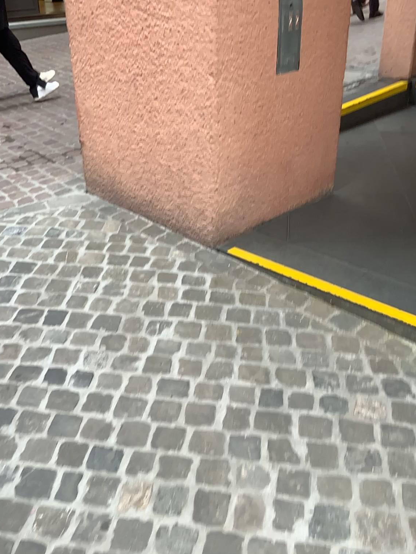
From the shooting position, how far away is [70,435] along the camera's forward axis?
1787mm

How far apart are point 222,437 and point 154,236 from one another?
124 centimetres

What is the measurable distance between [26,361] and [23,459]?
43cm

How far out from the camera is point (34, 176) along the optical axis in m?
3.46

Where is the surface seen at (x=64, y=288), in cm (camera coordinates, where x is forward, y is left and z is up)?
(242, 60, -5)

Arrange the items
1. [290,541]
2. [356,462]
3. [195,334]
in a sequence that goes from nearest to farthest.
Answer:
[290,541] < [356,462] < [195,334]

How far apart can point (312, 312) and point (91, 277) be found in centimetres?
94

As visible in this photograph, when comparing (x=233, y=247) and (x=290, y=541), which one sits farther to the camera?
(x=233, y=247)

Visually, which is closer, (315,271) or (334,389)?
(334,389)

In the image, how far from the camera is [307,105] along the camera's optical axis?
2.76 meters

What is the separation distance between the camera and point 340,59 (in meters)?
2.78

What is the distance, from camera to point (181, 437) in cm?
177

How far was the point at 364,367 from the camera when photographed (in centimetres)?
201

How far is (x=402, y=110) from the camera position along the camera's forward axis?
4.76m

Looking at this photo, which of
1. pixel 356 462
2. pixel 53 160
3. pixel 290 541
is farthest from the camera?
pixel 53 160

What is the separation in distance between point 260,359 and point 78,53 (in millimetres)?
1769

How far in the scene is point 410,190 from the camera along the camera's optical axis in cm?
320

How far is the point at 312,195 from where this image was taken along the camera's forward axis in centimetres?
306

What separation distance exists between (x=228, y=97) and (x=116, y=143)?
71 centimetres

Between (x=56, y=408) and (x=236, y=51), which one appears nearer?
(x=56, y=408)

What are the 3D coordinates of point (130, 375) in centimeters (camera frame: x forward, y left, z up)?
(199, 27, -33)

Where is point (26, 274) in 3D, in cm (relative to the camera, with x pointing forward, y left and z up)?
(251, 79, 1)

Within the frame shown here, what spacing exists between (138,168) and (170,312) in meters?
0.86
